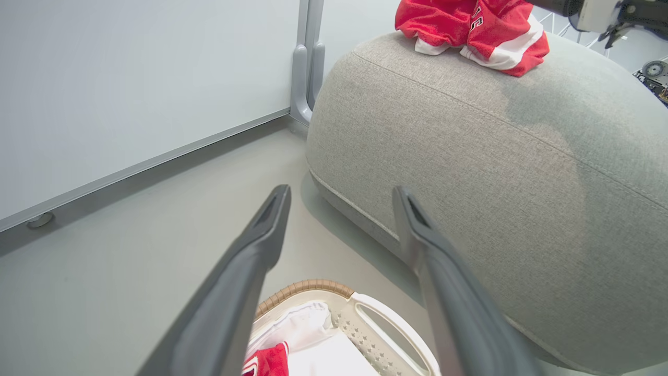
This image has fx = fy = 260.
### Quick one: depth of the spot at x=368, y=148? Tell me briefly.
Looks like 14.2 in.

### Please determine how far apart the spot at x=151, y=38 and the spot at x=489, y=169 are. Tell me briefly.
19.9 in

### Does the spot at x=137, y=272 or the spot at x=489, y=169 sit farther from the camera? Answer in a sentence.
It would be the spot at x=137, y=272.

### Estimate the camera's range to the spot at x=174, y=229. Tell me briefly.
Roughly 18.1 in from the viewpoint.

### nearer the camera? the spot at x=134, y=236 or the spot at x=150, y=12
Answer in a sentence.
The spot at x=150, y=12 is nearer.

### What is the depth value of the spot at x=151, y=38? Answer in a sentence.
The camera is 14.7 in from the spot at x=151, y=38.

